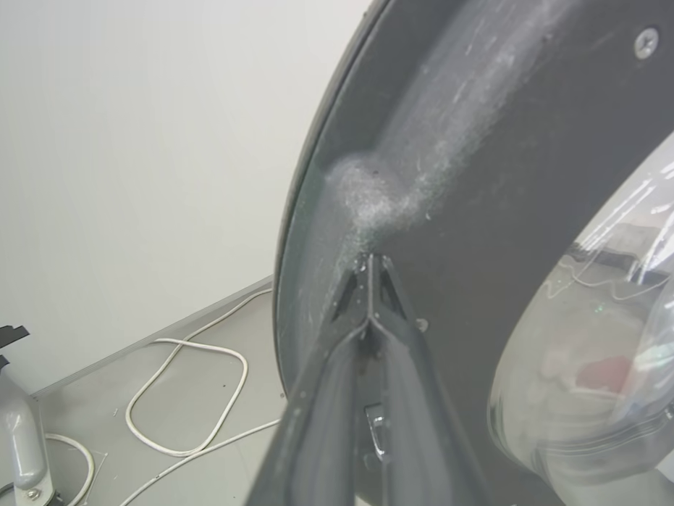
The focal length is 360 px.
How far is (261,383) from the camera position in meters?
0.775

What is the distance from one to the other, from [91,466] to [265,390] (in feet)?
1.037

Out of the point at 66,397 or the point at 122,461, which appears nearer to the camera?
the point at 122,461

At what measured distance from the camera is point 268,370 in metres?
0.798

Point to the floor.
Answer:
(192,399)

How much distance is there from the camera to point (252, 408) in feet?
2.387

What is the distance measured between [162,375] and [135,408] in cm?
8.2

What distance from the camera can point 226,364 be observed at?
2.712 ft

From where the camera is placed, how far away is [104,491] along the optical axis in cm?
62.3

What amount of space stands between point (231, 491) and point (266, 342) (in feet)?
1.047

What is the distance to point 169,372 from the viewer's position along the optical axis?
82.5 centimetres

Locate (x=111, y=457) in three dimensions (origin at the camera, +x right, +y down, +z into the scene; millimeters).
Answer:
(-406, 368, 677)

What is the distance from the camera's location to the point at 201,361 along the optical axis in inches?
33.17

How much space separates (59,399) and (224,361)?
34.7cm

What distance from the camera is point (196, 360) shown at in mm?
844

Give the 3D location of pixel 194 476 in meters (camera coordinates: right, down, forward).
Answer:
(-0.241, 0.379, 0.629)

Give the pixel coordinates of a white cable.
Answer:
(205, 347)
